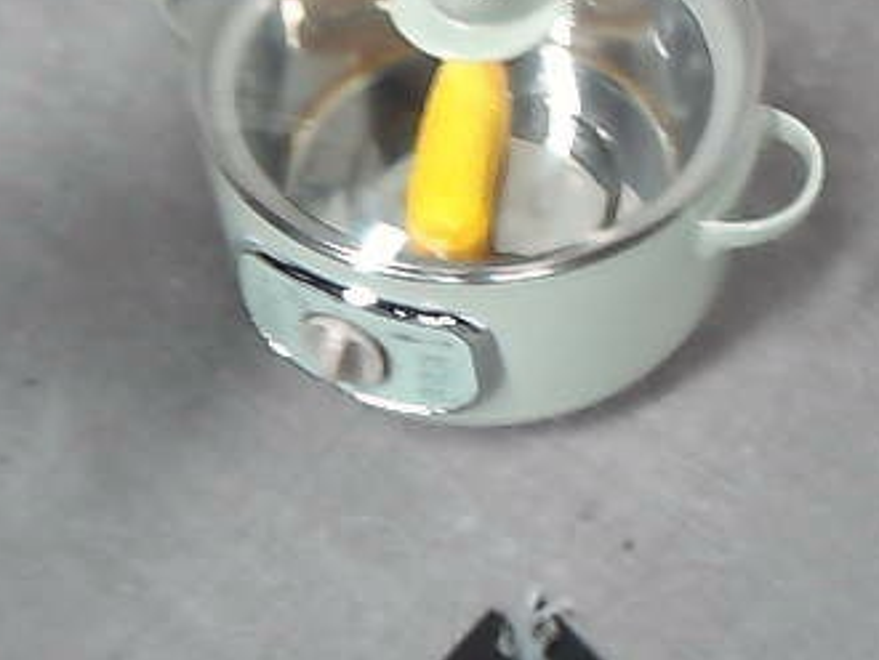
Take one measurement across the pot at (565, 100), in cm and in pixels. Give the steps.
Physical size: about 23.6 cm
Endpoints: (231, 249), (754, 17)
Apparent size = sqrt((754 - 231)^2 + (249 - 17)^2) = 572 px
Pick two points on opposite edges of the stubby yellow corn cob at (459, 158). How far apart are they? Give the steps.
Physical size: about 4.0 cm
Endpoints: (415, 152), (502, 165)
Apparent size = sqrt((502 - 415)^2 + (165 - 152)^2) = 88 px
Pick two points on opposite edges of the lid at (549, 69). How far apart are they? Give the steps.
Physical size: about 23.0 cm
Endpoints: (209, 60), (758, 76)
Apparent size = sqrt((758 - 209)^2 + (76 - 60)^2) = 549 px
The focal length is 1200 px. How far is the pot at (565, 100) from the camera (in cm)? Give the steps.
Distance = focal length * physical size / apparent size = 1200 * 23.6 / 572 = 49.5 cm
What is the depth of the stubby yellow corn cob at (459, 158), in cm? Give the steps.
Distance = focal length * physical size / apparent size = 1200 * 4.0 / 88 = 54.5 cm
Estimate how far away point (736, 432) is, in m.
0.570
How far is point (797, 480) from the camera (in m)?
0.558
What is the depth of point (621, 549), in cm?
54.2
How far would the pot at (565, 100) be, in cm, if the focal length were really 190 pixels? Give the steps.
Distance = focal length * physical size / apparent size = 190 * 23.6 / 572 = 7.8 cm
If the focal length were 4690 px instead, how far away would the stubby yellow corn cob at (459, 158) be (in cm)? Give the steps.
Distance = focal length * physical size / apparent size = 4690 * 4.0 / 88 = 213.2 cm
